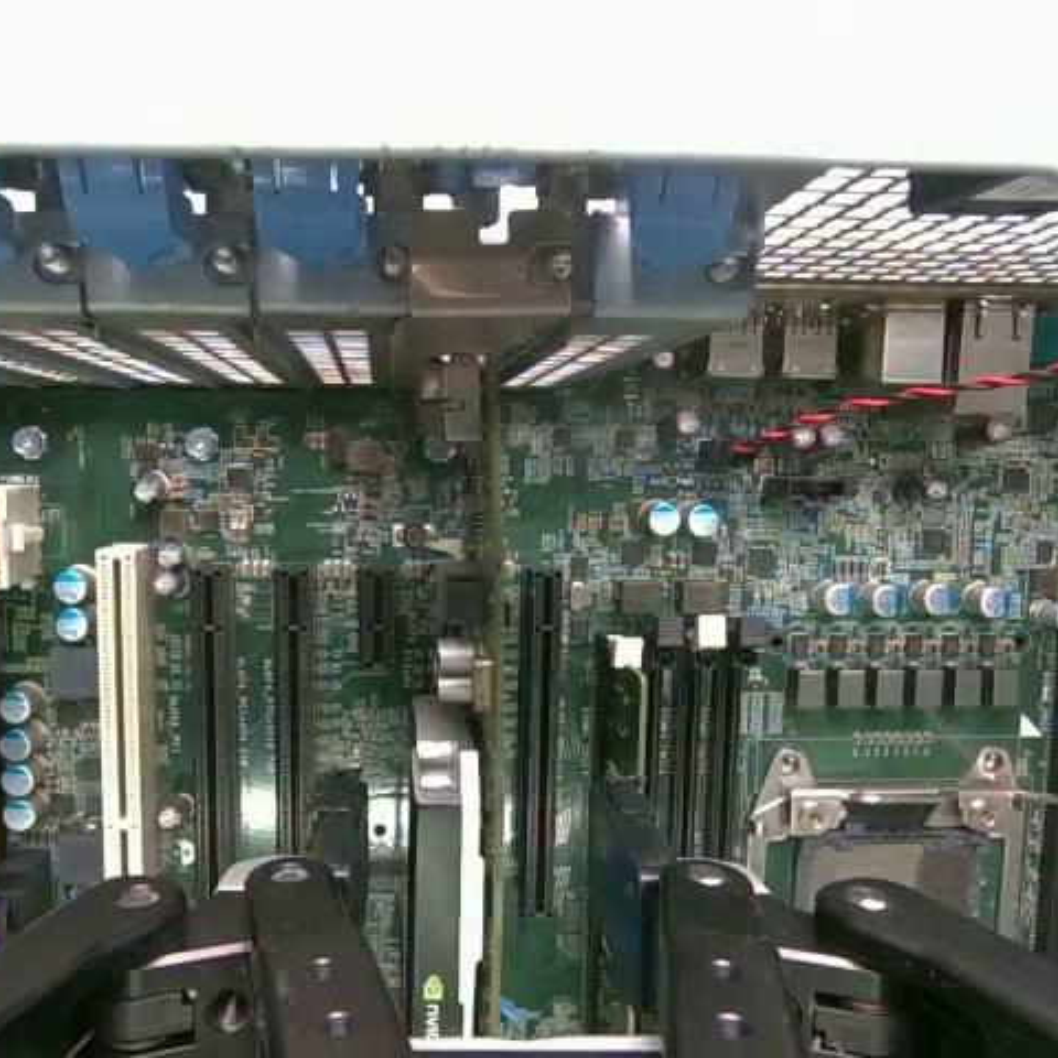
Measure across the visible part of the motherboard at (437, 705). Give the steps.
Real span ≈ 27.2 cm
Endpoints: (16, 726), (1055, 675)
Span in pixels = √((1055 - 16)² + (726 - 675)²) = 1040 px
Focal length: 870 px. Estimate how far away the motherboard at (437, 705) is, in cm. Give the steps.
Depth = focal length · real span / span in pixels = 870 · 27.2 / 1040 = 22.8 cm
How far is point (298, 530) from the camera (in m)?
0.218
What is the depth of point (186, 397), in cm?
21.5
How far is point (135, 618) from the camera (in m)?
0.205
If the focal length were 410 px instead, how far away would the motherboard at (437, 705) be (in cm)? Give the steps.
Depth = focal length · real span / span in pixels = 410 · 27.2 / 1040 = 10.7 cm
